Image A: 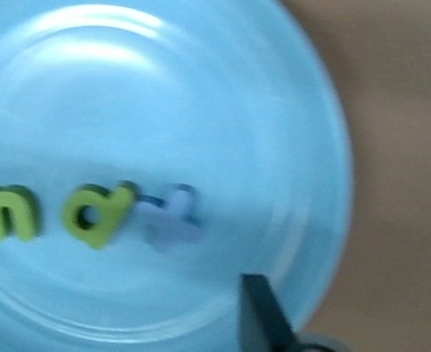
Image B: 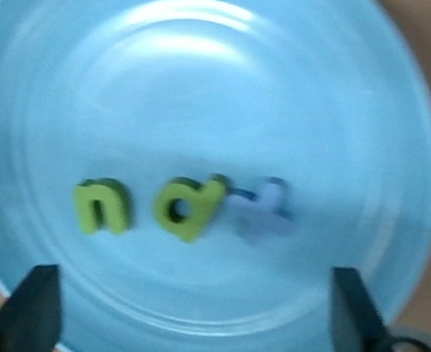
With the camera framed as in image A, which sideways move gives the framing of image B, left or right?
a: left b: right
a
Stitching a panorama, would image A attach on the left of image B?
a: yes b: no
b
